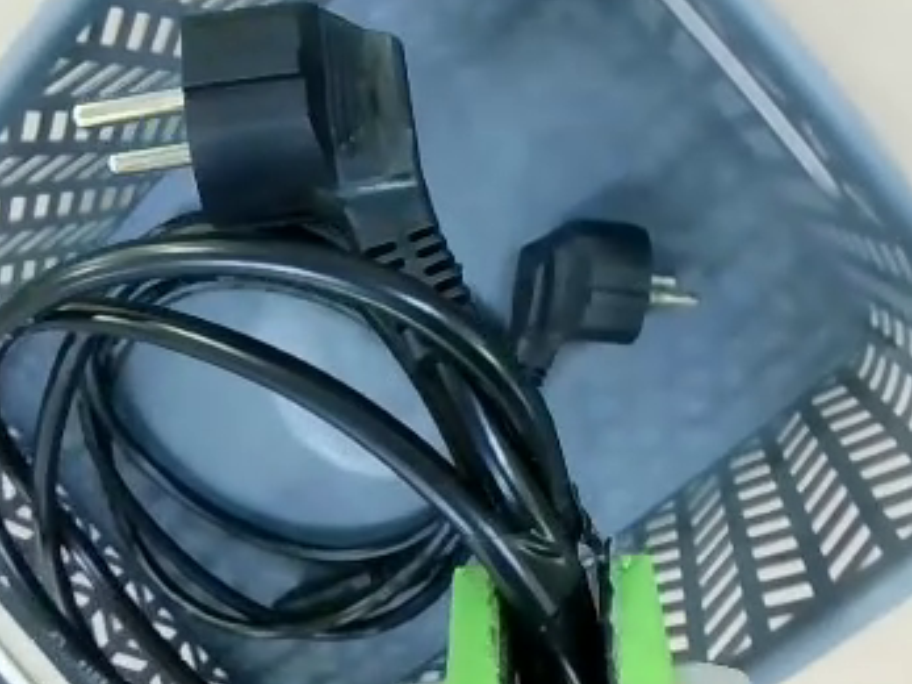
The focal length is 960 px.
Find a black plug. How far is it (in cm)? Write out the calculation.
Pixel: (587, 285)
Edge pixels: (510, 330), (653, 252)
Size in pixels = √((653 - 510)² + (330 - 252)²) = 163 px
Actual size ≈ 4.9 cm
Depth = focal length · actual size / size in pixels = 960 · 4.9 / 163 = 28.9 cm
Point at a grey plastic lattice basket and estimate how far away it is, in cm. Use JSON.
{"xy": [808, 438], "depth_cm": 26.5}
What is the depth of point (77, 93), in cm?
23.6
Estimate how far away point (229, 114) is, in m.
0.123
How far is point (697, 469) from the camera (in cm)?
30.7
